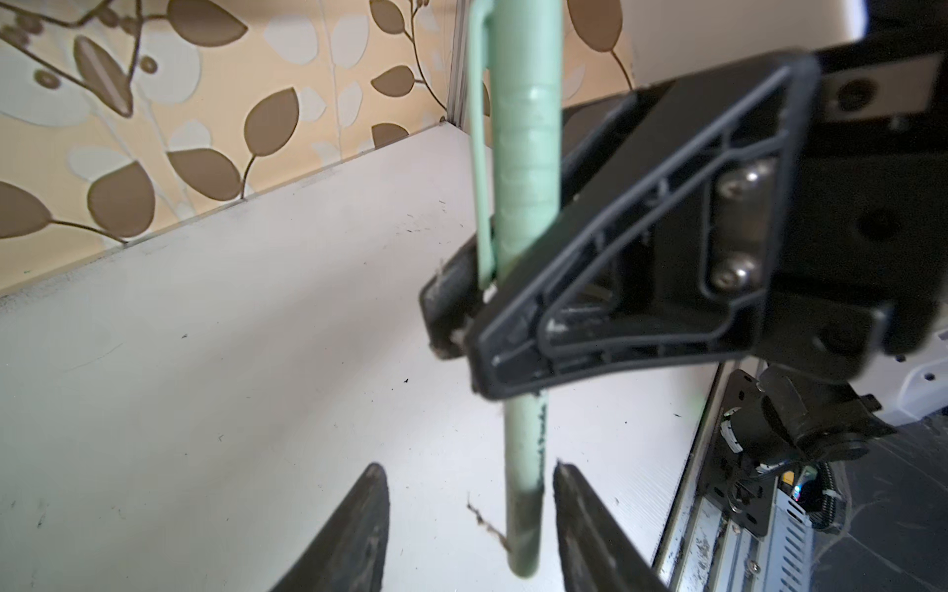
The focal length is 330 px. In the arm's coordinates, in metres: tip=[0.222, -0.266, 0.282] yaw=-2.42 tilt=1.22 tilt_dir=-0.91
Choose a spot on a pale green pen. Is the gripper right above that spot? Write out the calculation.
Pale green pen: at (523, 486)
Where the gripper would land: (473, 481)
Offset right in the picture ≈ 0.012 m
Offset up in the picture ≈ -0.004 m
Picture right, in the arm's axes = (cos(yaw), sin(yaw)) = (cos(-2.42), sin(-2.42)) = (-0.751, -0.661)
Picture up, in the arm's axes = (-sin(yaw), cos(yaw)) = (0.661, -0.751)
Move = offset right × picture right + offset up × picture up = 0.012 × (-0.751, -0.661) + (-0.004) × (0.661, -0.751) = (-0.012, -0.005) m
Target = tip + move = (0.222, -0.266) + (-0.012, -0.005) = (0.210, -0.271) m
Length of the move = √((-0.012)² + (-0.005)²) = 0.013 m
Lined up (within 0.02 m)? 0.013 < 0.02, so yes
